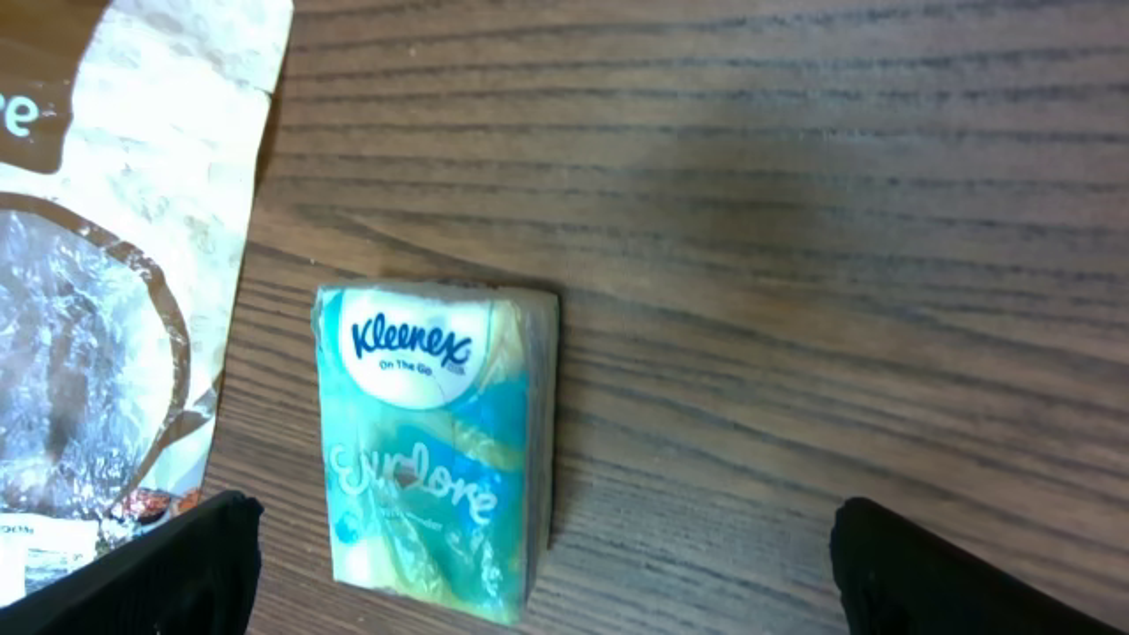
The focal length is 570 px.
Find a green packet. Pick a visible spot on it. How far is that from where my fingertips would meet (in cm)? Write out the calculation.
Where the fingertips would meet: at (558, 525), depth ~ 9.5 cm
Green packet: at (436, 351), depth ~ 12.0 cm
Ahead = object depth - fingertip depth = 12.0 - 9.5 = 2.5 cm
Right of the fingertips ~ -2.5 cm
Down from the fingertips ~ -2.7 cm
Distance = sqrt(ahead**2 + right**2 + down**2) = sqrt(2.5**2 + (-2.5)**2 + (-2.7)**2) = 4.4 cm
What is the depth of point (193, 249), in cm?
16.0
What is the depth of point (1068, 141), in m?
0.107
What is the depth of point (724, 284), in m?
0.129
